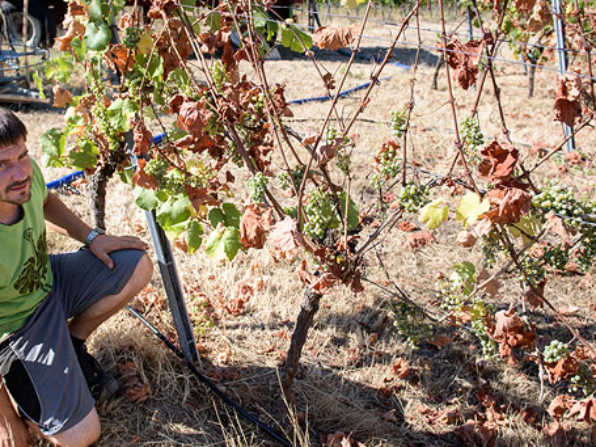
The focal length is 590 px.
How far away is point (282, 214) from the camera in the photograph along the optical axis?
6.72ft

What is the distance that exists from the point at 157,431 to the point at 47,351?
0.52 m

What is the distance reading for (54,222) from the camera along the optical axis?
247 centimetres

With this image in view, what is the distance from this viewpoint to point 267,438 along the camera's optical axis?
232cm

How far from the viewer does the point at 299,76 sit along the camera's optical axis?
26.6 ft

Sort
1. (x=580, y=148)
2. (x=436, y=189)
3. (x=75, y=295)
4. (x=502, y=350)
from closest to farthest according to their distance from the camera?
(x=502, y=350) → (x=75, y=295) → (x=436, y=189) → (x=580, y=148)

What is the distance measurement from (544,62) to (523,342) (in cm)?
630

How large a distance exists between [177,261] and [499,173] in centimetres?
215

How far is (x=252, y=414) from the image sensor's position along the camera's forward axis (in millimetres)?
2407

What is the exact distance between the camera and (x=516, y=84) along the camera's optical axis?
7.83 meters

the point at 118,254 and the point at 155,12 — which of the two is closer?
the point at 155,12

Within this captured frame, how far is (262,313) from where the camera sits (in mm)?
2963

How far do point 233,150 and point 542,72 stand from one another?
23.7 ft

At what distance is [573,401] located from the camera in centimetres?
222

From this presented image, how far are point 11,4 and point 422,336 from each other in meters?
9.11

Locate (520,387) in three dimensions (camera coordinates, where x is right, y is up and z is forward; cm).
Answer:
(97, -71, 270)

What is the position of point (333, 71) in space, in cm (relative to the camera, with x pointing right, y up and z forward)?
(55, 241, 933)

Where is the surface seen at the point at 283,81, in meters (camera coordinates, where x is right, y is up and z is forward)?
(-0.18, 1.78, 7.40)

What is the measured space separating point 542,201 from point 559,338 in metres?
1.57

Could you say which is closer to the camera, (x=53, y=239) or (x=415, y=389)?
(x=415, y=389)

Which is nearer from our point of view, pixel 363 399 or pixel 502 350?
pixel 502 350

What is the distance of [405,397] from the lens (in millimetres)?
2620

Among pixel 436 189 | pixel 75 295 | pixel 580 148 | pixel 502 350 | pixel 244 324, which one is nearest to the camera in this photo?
pixel 502 350
